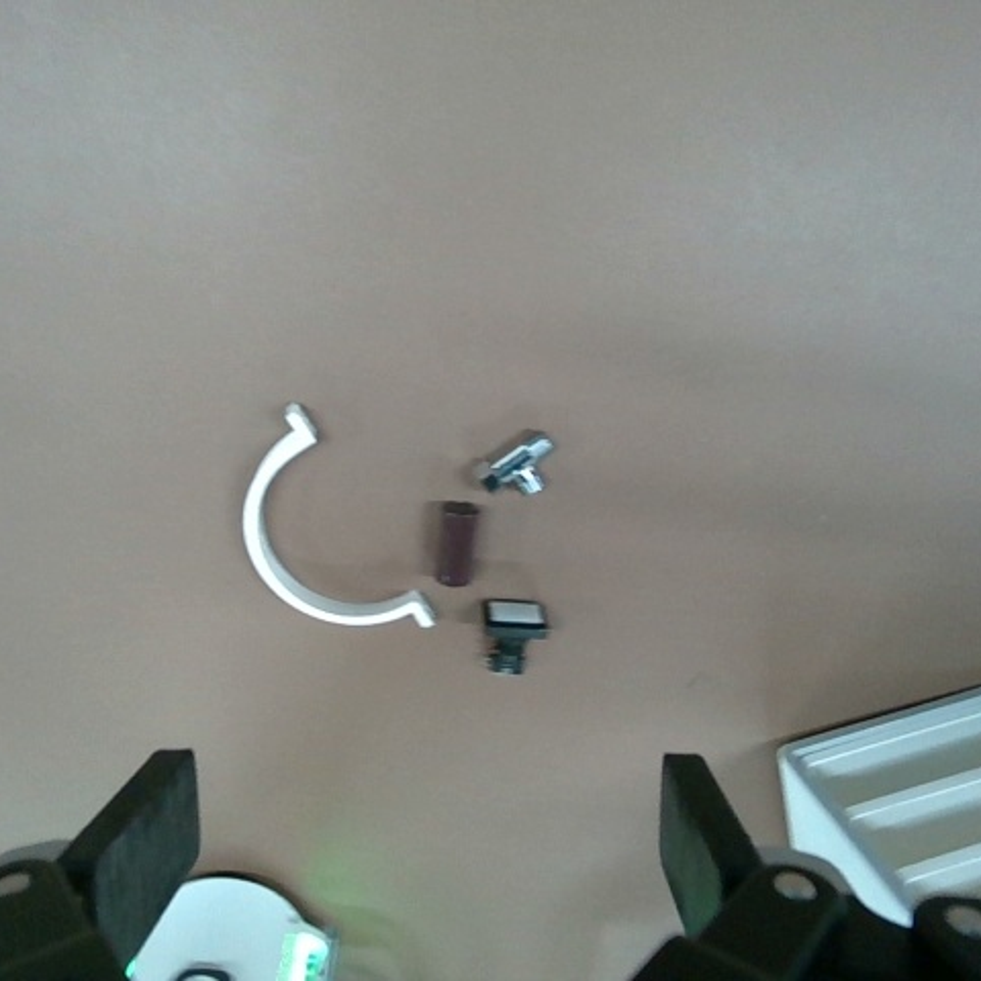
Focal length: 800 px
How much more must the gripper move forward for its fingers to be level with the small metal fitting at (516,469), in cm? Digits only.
43.4

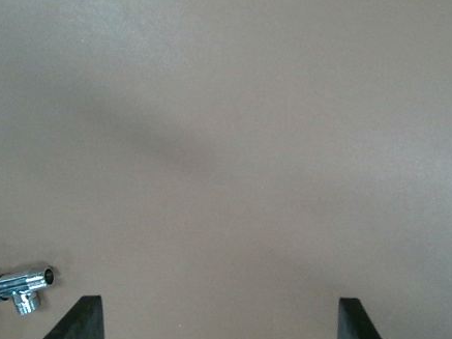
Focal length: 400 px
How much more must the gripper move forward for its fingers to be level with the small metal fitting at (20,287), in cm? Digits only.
18.5

